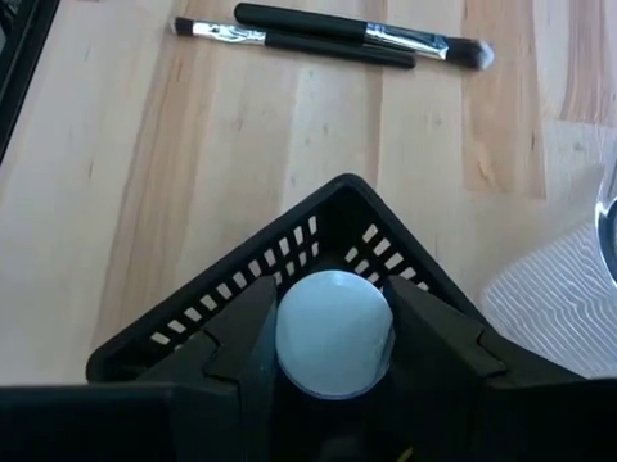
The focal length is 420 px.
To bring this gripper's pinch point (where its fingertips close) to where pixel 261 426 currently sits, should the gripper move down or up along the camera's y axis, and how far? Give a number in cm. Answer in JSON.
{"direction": "down", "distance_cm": 2.2}

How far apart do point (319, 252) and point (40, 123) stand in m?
0.16

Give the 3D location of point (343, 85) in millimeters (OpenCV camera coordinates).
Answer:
(19, -79, 226)

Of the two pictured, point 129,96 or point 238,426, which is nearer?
point 238,426

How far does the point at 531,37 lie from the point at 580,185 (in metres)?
0.09

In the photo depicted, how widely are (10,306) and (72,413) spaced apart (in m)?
0.19

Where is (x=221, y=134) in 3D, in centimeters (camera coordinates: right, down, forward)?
(-4.4, -5.0, 21.4)

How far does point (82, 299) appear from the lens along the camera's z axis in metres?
0.19

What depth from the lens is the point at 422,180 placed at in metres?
0.21

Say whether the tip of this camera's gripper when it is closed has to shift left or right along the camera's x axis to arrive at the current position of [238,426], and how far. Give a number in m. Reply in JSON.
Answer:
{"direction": "left", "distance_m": 0.019}

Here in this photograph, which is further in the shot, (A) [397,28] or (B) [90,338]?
(A) [397,28]

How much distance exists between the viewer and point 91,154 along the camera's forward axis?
20.7 cm

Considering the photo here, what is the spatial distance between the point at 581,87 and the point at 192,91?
0.704 ft

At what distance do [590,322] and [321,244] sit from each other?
0.436 ft

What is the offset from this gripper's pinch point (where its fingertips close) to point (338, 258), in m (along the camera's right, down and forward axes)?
(0.005, -0.006, 0.081)

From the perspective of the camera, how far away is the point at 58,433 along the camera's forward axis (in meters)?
0.04

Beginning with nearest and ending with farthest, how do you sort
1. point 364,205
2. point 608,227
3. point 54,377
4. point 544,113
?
point 608,227 < point 364,205 < point 54,377 < point 544,113

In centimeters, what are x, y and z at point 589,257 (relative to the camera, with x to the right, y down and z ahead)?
(13.7, 1.3, 20.7)

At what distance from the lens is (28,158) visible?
20.4 centimetres

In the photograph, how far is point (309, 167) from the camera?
21.1 cm

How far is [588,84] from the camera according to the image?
0.24m

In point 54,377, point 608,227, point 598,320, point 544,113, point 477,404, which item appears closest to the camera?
point 477,404

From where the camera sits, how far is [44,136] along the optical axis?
208mm

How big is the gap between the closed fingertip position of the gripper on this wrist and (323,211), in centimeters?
5.2

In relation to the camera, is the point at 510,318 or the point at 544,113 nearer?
the point at 510,318

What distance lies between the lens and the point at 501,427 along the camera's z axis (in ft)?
0.18

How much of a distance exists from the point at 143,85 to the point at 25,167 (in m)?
0.07
